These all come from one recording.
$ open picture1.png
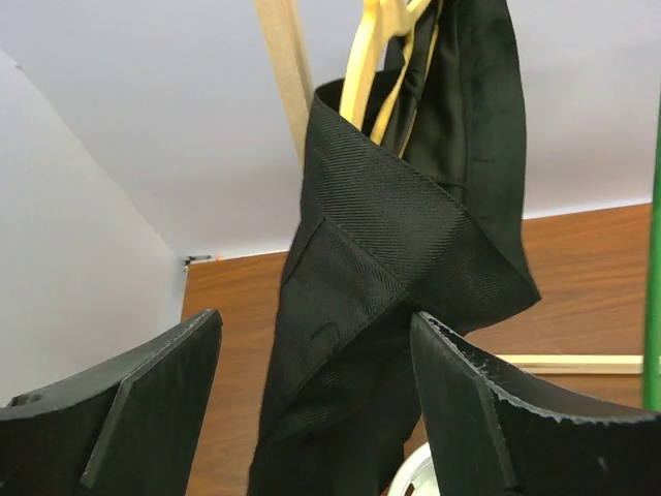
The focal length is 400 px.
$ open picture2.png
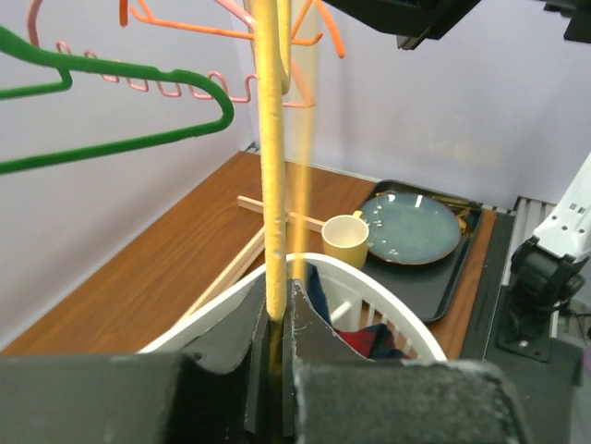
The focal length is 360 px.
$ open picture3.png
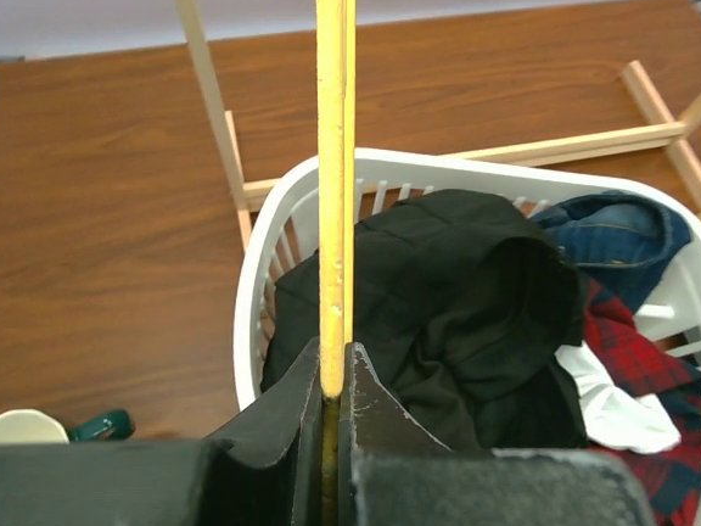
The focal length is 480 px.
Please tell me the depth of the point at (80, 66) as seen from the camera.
652 millimetres
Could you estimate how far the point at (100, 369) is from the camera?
486 millimetres
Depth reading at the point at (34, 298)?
514 millimetres
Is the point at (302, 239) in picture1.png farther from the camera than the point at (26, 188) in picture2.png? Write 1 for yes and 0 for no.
0
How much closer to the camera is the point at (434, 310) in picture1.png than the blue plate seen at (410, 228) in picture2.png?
611 millimetres
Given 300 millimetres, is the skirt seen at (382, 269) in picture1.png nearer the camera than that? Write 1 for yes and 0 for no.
1
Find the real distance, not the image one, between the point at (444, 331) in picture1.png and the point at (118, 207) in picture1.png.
594 millimetres
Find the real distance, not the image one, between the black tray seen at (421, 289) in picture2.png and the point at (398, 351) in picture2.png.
266 millimetres
